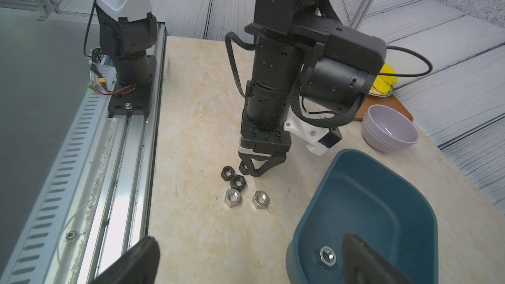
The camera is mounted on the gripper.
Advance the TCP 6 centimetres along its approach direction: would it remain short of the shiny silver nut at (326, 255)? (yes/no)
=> Yes
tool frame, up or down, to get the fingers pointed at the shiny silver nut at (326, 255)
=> Down
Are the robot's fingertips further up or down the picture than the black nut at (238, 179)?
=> Down
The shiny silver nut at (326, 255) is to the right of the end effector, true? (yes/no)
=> Yes
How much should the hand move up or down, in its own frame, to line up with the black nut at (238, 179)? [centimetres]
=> Down 13 centimetres
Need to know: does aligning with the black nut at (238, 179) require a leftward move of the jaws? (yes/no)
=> Yes
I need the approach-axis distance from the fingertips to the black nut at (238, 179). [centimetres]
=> About 19 centimetres
